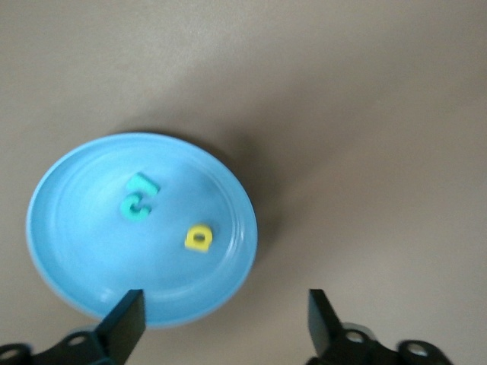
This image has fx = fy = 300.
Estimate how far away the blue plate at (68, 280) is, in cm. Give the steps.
Real size: about 19.8 cm
Opposite edges: (28, 210), (256, 247)
Apparent size = sqrt((256 - 28)^2 + (247 - 210)^2) = 231 px
Depth = focal length * real size / apparent size = 300 * 19.8 / 231 = 25.7 cm
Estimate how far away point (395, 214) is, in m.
0.316
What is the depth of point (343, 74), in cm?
26.0
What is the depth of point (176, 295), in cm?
30.5
